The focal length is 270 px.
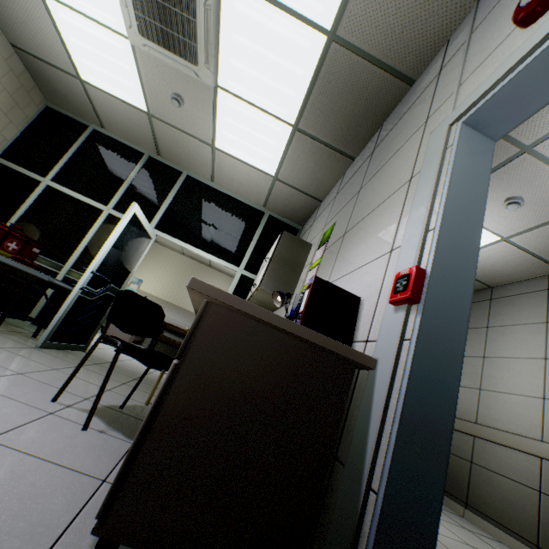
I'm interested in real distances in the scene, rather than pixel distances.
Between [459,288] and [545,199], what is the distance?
2.85 m

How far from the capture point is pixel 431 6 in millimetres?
1896

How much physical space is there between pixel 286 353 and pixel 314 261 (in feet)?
6.25

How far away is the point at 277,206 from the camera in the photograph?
4.80 metres

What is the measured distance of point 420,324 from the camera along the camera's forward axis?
0.99 metres

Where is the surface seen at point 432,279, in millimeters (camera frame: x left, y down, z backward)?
(-605, 18, -1049)

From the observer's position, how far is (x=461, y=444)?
12.9 ft

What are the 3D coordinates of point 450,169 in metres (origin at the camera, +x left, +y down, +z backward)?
(-0.79, -0.47, -1.23)

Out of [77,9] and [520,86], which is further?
[77,9]

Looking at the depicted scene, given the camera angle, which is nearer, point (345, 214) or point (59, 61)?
point (345, 214)

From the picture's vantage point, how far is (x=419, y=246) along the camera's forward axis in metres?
1.16

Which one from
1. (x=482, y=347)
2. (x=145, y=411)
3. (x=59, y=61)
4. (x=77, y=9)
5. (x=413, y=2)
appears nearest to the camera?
(x=413, y=2)

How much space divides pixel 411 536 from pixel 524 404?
387cm

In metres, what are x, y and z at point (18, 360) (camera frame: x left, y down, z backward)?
(2.14, 0.72, -2.29)

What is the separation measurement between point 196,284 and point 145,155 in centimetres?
472

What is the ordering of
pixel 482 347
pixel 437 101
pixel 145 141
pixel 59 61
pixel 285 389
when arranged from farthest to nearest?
pixel 145 141, pixel 482 347, pixel 59 61, pixel 437 101, pixel 285 389

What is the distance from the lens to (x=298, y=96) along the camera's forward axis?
112 inches

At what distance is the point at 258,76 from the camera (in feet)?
9.24

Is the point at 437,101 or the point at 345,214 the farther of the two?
the point at 345,214

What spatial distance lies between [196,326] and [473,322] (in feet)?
16.9

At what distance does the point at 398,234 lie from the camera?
1.42m

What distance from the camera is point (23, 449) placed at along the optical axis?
1170 millimetres

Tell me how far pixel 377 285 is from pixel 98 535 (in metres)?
1.40
